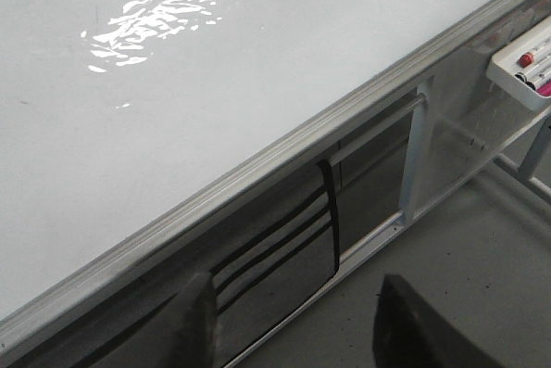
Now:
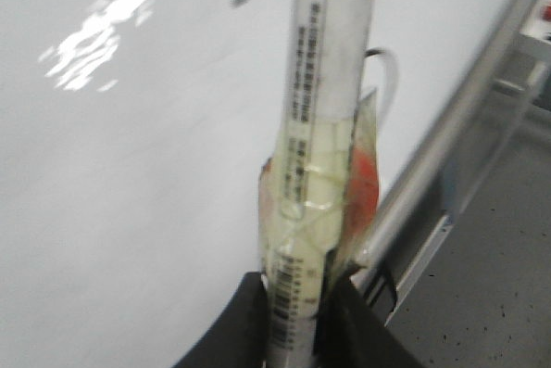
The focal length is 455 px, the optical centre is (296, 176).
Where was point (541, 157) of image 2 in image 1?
[505, 222]
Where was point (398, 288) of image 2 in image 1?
[345, 256]
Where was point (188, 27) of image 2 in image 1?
out of view
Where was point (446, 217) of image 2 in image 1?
[400, 214]
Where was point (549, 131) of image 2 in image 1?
[519, 203]
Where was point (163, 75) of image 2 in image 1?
out of view
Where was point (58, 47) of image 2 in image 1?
out of view
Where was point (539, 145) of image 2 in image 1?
[506, 213]
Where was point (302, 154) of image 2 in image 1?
out of view
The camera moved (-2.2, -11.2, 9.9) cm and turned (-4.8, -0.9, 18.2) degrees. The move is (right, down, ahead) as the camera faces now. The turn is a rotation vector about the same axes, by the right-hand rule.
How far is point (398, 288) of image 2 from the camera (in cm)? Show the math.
Match in image 1: (345, 256)
Lens distortion: small
With the camera's turn undone = (345, 256) rotated by (4.8, 0.9, -18.2) degrees = (368, 198)
Parallax in y = 198 - 288 = -90 px
Pixels from centre = 198 - 176 = 22 px
Depth = (focal length × move down - pixels from centre × move ahead) / parallax = (455 × (-11.2) - 22 × 9.9) / (-90) = (-5096 - 217.8) / (-90) = -5313.8 / (-90) = 59.0 cm
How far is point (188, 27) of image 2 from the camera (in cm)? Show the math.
Match in image 1: out of view, so can't triangulate
Estimated depth ≈ 18.4 cm
